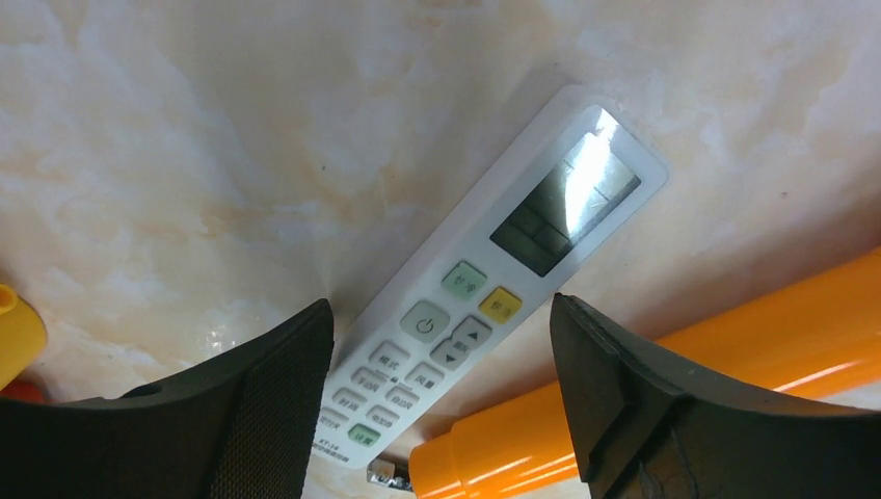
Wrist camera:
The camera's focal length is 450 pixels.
nearest to the jaws — the orange tube at [794, 342] or the remote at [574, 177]?
Answer:
The remote
